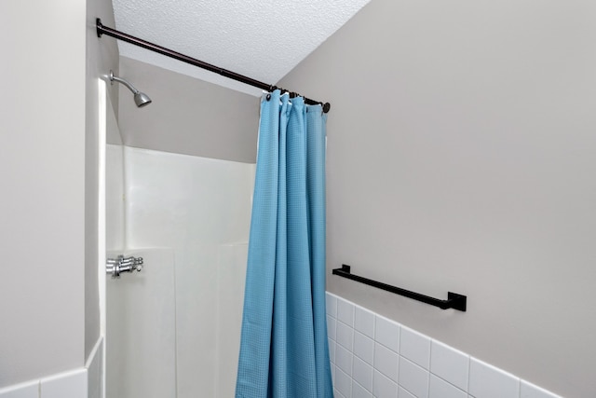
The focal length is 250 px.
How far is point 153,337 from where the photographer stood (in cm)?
141

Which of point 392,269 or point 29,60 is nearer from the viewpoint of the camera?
point 29,60

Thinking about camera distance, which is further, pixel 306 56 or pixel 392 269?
pixel 306 56

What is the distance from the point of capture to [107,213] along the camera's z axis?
2.79 feet

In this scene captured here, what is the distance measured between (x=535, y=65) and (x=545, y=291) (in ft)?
1.82

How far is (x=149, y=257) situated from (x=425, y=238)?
142 centimetres

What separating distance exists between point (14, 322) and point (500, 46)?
1.41 metres

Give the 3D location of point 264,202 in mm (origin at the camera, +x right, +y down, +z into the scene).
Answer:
(-139, 16, 1047)

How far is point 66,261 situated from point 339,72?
49.1 inches

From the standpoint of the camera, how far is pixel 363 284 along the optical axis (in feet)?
3.45

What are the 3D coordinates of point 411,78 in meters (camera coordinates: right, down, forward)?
(0.41, -0.44, 0.90)

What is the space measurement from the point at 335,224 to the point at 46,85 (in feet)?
3.51

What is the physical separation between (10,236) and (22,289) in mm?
127

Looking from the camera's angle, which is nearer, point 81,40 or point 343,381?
point 81,40

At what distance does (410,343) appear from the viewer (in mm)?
859

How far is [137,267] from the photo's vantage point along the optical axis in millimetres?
1256

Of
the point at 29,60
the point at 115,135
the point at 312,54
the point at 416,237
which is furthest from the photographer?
the point at 312,54

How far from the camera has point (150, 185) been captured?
4.82ft

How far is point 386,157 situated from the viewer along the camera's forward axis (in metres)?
0.98

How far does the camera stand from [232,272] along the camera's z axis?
1696 mm

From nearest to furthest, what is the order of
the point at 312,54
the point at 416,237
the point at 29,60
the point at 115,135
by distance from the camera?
the point at 29,60
the point at 416,237
the point at 115,135
the point at 312,54

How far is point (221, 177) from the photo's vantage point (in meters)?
1.71

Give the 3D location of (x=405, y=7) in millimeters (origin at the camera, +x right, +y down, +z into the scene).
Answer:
(402, -713, 927)
